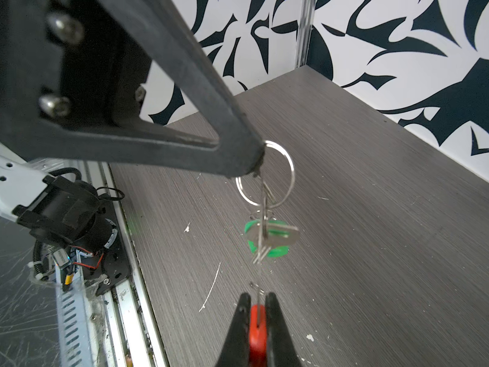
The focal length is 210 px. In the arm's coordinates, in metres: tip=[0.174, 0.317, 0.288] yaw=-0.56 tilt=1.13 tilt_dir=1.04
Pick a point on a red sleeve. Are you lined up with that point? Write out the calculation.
Red sleeve: pixel (259, 329)
Spot straight below the gripper: (264, 339)
Gap right in the image ≈ 0.002 m
Gap up in the image ≈ -0.011 m, ignoring height (the point only appears above the landing spot because of the viewpoint)
Image right, in the arm's axes = (cos(yaw), sin(yaw)) = (cos(-0.56), sin(-0.56)) = (0.847, -0.531)
Image up, in the arm's axes = (-sin(yaw), cos(yaw)) = (0.531, 0.847)
Move = gap right × image right + gap up × image up = 0.002 × (0.847, -0.531) + (-0.011) × (0.531, 0.847) = (-0.004, -0.010) m
New position = tip + move = (0.174, 0.317) + (-0.004, -0.010) = (0.170, 0.307) m
Length of the move = √((-0.004)² + (-0.010)²) = 0.011 m
Lined up (within 0.02 m)? 0.011 < 0.02, so yes
